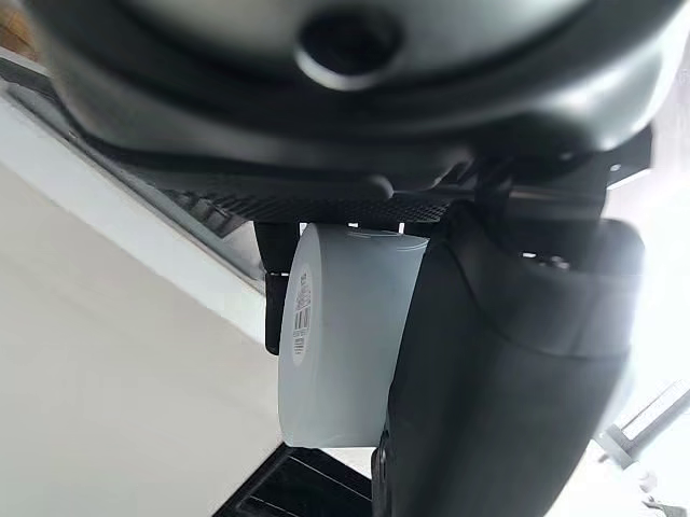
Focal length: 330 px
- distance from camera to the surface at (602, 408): 6 centimeters
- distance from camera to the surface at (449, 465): 7 centimeters
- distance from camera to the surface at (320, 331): 9 centimeters
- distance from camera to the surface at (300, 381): 10 centimeters
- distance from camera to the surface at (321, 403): 9 centimeters
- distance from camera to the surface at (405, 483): 8 centimeters
